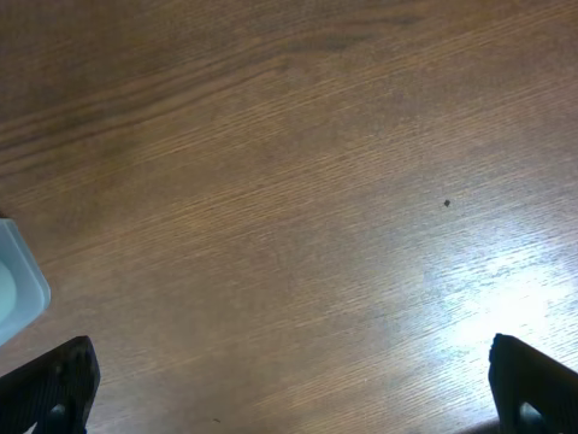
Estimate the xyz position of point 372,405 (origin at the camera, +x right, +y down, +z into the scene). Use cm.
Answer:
(6.5, 14.6, 30.2)

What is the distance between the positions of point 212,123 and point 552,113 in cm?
24.6

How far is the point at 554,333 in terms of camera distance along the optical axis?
29.9 cm

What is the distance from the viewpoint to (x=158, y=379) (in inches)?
11.64

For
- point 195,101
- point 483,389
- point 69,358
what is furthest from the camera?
point 483,389

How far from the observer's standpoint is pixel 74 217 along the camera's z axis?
28.2cm

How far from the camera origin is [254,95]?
27.7cm

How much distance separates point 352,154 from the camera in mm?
283

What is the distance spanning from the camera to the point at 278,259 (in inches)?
11.39

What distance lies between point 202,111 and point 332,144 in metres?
0.096

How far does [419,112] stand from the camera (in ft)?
0.924

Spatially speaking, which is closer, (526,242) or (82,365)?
(82,365)

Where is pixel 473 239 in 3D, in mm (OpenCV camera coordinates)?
(137, 17, 291)

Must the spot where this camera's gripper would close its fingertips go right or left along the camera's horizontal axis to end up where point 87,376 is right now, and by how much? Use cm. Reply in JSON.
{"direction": "left", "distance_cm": 4.6}

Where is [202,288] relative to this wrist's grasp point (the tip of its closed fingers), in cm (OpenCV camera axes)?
(-6.3, 1.9, 19.5)

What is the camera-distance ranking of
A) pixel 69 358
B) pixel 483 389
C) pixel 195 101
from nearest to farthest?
1. pixel 69 358
2. pixel 195 101
3. pixel 483 389

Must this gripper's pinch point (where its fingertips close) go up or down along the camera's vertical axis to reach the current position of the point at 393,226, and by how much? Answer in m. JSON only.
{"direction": "up", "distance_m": 0.028}

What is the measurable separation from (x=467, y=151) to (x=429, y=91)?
0.171ft

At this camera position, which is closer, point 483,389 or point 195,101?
point 195,101

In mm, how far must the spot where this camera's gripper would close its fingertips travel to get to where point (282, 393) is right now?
228

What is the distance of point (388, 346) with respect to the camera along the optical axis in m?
0.297

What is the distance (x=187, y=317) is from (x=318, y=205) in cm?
12.9

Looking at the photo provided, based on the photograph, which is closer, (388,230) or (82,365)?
(82,365)

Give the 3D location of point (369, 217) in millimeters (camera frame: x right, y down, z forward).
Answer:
(59, 0, 288)

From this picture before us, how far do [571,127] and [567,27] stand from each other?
7.1cm

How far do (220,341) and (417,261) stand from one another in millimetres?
159

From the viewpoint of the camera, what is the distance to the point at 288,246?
288 millimetres
